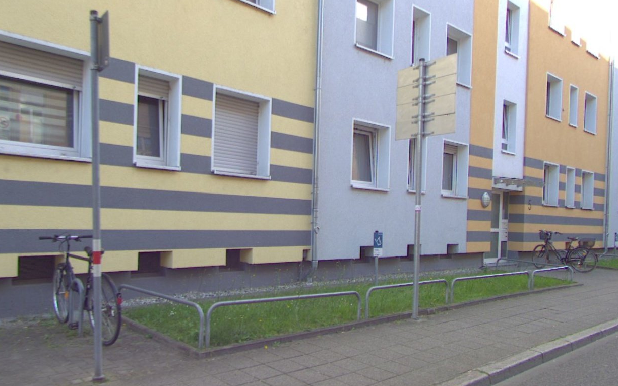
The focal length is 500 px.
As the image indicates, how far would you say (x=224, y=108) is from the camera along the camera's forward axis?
834 cm

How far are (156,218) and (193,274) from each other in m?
1.15

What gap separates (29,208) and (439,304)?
5.95 meters

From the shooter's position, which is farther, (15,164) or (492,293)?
(492,293)

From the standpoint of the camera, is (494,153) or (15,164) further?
(494,153)

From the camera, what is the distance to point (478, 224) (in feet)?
45.4

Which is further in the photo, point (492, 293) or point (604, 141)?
point (604, 141)

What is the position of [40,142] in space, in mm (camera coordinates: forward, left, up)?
(6124, 3451, 623)

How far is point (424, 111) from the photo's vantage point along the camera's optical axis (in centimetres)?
727

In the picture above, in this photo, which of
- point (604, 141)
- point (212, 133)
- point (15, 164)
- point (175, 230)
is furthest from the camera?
point (604, 141)

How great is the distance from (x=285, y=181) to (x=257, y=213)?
0.85 meters

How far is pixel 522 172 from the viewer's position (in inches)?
625

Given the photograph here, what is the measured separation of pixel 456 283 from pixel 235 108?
5216 mm

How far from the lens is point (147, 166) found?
688 cm

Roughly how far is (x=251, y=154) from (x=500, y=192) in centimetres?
974

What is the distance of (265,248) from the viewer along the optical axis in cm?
858

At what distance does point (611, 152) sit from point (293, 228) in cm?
1724

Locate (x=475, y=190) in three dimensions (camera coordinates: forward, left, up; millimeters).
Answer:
(13746, -4318, 54)

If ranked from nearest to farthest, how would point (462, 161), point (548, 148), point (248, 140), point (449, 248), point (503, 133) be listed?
1. point (248, 140)
2. point (449, 248)
3. point (462, 161)
4. point (503, 133)
5. point (548, 148)

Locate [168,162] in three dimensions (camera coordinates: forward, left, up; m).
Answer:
(7.49, 2.16, 0.45)

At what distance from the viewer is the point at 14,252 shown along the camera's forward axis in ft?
18.3

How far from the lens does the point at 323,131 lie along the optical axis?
9.72m

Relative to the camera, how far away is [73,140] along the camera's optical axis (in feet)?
21.2
